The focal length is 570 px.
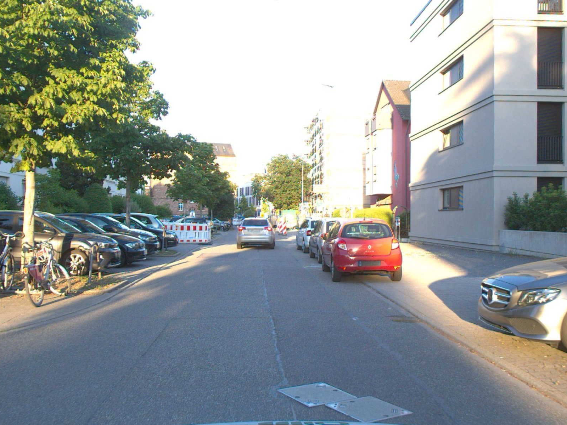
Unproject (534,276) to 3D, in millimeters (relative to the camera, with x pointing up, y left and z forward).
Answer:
(-714, -2957, 6793)

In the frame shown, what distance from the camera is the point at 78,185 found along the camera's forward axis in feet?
143

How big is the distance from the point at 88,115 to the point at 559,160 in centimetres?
1950

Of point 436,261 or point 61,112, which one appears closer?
point 61,112

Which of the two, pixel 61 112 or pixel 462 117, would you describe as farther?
pixel 462 117

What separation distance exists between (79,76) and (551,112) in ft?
62.4

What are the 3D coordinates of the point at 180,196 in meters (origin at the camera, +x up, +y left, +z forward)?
(1.08, 7.27, 40.46)

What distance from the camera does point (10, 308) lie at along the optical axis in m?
9.55

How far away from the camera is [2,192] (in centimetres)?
3174

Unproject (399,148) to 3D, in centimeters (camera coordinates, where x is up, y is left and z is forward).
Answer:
(528, -1006, 4995)

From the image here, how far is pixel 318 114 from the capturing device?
255ft

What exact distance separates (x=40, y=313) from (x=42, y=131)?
477 centimetres

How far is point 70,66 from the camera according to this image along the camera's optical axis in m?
12.0

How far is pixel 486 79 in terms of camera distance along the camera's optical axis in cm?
2401

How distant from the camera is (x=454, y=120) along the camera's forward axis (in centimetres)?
2771

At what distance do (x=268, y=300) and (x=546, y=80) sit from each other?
18046 mm

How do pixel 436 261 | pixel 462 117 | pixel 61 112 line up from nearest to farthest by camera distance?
pixel 61 112 < pixel 436 261 < pixel 462 117

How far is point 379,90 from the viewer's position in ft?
182

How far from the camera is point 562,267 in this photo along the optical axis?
6847mm

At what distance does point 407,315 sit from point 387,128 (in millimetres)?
43797

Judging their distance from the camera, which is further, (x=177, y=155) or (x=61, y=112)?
(x=177, y=155)

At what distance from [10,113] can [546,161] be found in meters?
20.1

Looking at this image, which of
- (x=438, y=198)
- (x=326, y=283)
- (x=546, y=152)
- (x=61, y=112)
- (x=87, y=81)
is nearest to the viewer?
(x=61, y=112)
